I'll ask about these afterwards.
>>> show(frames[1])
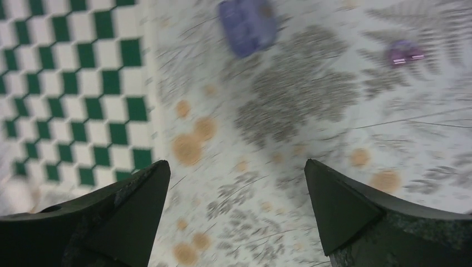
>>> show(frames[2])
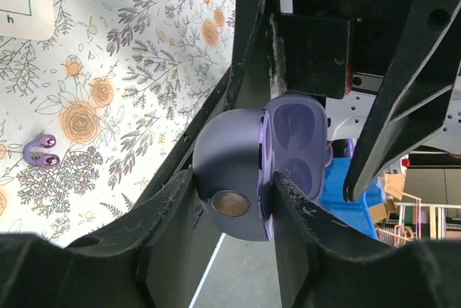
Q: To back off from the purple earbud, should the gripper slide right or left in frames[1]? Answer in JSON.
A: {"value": "left"}
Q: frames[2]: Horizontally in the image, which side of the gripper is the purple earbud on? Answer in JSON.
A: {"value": "left"}
